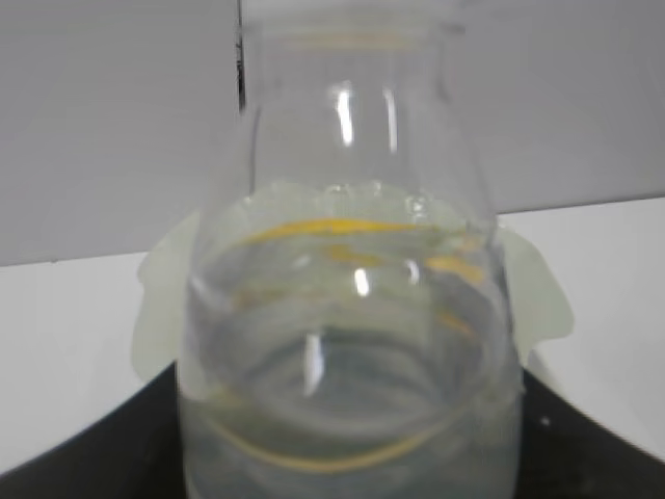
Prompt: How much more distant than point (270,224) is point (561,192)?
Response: Point (561,192) is 0.105 m farther back.

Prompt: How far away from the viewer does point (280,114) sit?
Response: I'd estimate 0.341 m.

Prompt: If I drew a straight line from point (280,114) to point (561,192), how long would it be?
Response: Around 0.254 m, point to point.

